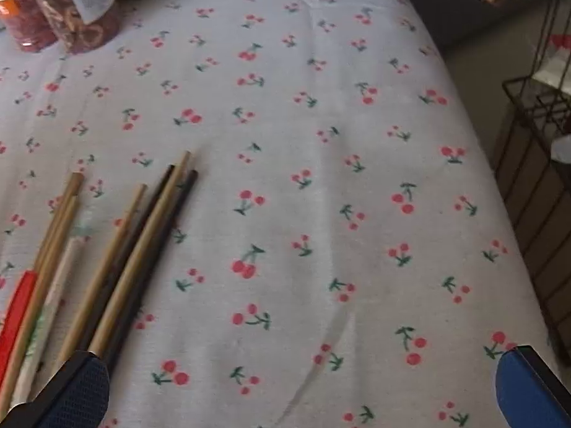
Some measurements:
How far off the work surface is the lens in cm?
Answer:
About 20.0 centimetres
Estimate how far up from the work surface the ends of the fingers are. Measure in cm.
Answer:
About 7.0 centimetres
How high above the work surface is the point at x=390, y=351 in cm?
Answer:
About 0.0 centimetres
